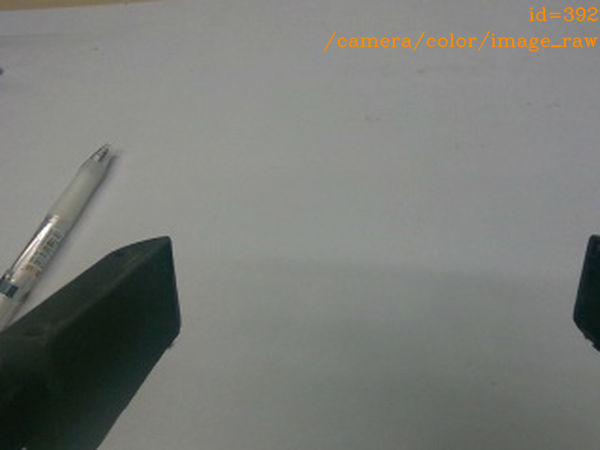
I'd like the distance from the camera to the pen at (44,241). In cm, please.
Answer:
20.2
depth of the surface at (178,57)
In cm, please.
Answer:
30.2
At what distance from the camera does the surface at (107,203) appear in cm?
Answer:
22.3
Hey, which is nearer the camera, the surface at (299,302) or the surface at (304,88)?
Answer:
surface at (299,302)
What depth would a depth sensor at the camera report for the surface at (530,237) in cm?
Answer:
16.1
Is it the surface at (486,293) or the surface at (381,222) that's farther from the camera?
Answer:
surface at (381,222)
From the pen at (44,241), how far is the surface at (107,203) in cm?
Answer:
3.4
